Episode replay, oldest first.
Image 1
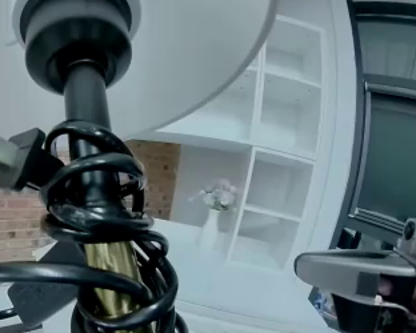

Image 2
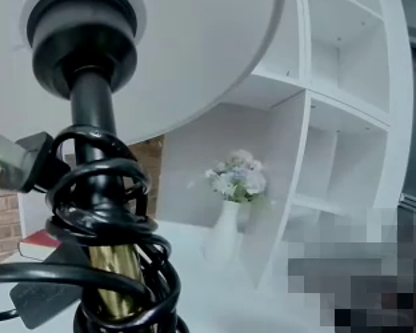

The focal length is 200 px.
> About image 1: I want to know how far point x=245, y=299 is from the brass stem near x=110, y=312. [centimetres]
Approximately 65.5 cm
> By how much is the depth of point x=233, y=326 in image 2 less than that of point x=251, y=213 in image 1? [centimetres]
85.3 cm
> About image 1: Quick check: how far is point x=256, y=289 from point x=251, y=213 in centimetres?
Approximately 56.5 cm
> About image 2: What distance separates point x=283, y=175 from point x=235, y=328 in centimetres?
Approximately 37.0 cm
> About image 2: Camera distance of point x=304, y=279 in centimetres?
Approximately 58.1 cm
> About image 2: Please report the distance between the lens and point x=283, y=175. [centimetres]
Approximately 52.4 cm
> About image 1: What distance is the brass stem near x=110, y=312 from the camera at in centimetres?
Approximately 4.8 cm
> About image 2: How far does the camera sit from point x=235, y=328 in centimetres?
Approximately 33.2 cm
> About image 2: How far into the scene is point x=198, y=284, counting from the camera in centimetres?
Approximately 45.8 cm
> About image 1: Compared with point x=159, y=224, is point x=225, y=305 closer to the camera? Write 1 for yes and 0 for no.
1
